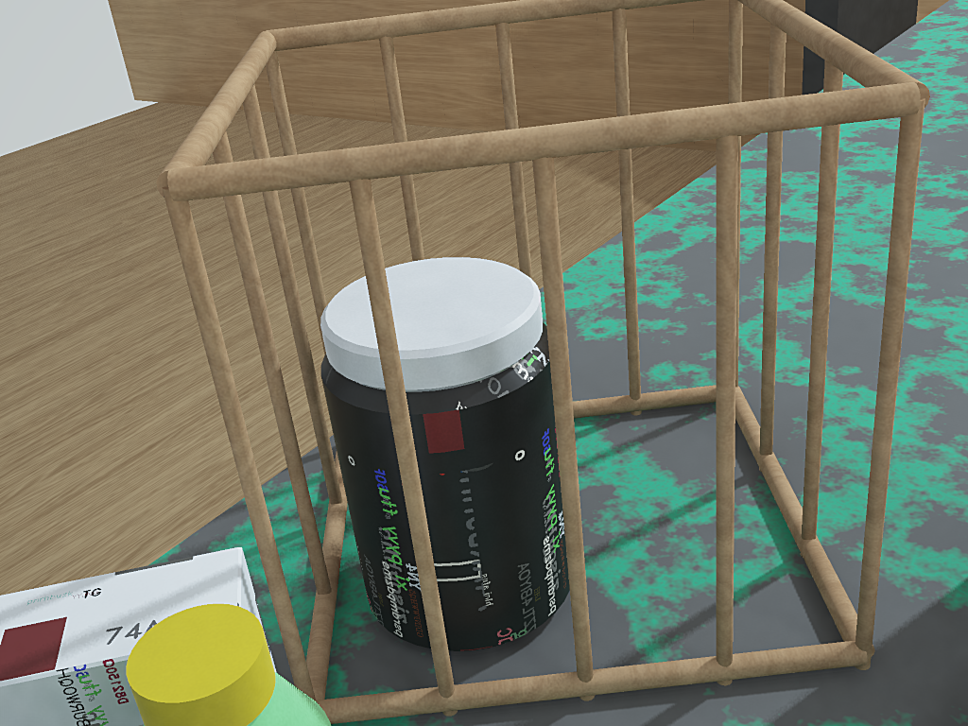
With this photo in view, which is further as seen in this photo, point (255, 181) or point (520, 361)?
point (520, 361)

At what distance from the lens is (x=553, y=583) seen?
38.0cm

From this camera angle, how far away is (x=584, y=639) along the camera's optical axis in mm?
342

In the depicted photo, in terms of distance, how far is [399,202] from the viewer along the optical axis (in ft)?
11.436

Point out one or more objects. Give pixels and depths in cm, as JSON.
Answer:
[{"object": "jar", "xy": [460, 449], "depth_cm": 33.3}]

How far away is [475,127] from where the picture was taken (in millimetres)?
4115

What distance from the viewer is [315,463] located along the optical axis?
1.646ft

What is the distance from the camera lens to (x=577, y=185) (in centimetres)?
344.7

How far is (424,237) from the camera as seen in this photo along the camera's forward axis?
3.188 m

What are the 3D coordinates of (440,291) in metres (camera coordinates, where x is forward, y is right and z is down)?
(0.356, -0.015, -0.024)

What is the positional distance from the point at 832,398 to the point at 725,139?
272 mm

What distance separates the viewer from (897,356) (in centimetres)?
29.6

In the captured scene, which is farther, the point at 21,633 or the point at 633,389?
the point at 633,389

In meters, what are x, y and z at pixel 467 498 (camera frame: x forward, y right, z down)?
(0.343, -0.005, 0.044)

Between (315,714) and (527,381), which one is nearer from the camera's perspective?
(315,714)

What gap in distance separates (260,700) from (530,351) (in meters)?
0.153

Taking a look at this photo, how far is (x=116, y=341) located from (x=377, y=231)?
2.674 meters

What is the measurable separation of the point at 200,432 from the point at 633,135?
217.1 centimetres
